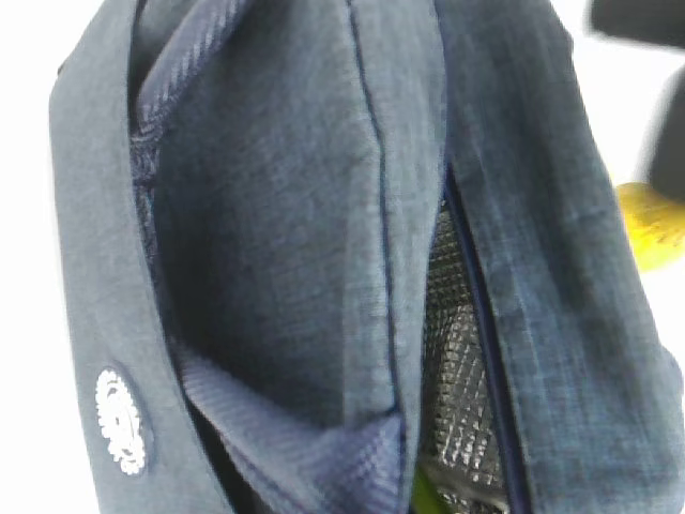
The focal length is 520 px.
**Give me the range from the camera to the spot at pixel (2, 411).
(1) 12.1 centimetres
(2) 24.4 centimetres
(3) 6.0 centimetres**
2

